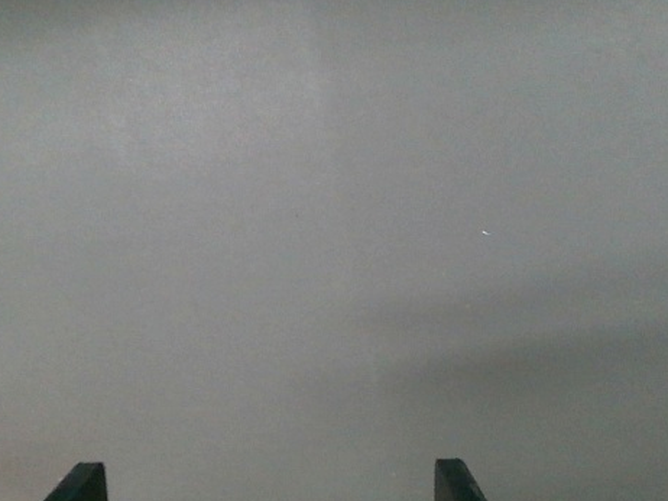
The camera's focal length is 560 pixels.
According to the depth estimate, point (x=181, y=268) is 58.5 cm from the camera.
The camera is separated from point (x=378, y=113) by 56.4 cm.
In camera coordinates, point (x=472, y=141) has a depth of 56.7 cm.
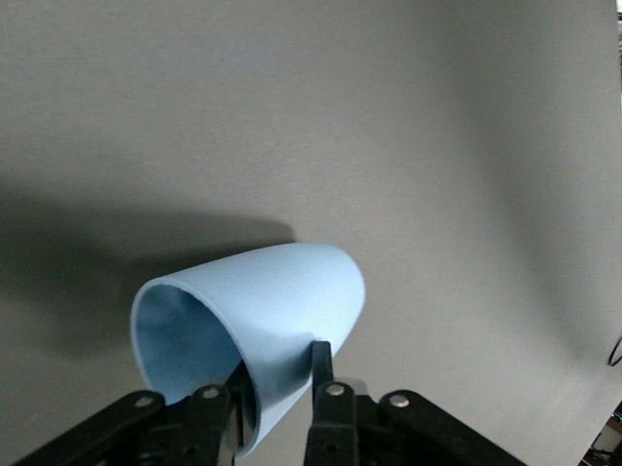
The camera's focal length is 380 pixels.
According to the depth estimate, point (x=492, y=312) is 42.3 cm from the camera.
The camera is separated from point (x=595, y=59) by 35.7 cm.
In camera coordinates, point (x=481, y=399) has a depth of 49.9 cm.
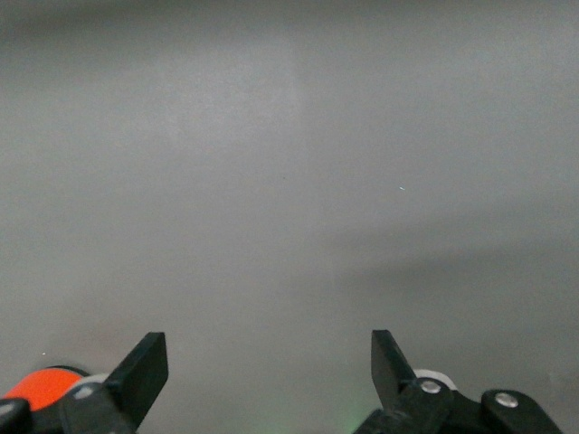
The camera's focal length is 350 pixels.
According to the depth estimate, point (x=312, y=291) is 61.2 cm from the camera.
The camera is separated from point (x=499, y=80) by 53.0 cm.
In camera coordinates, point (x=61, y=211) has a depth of 60.6 cm.
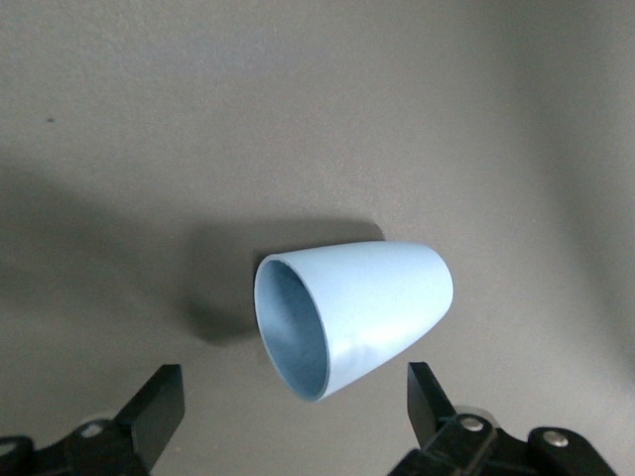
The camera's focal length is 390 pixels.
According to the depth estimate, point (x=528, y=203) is 33.9 cm from the camera.
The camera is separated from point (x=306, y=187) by 22.3 cm.
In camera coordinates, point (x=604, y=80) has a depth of 33.4 cm.
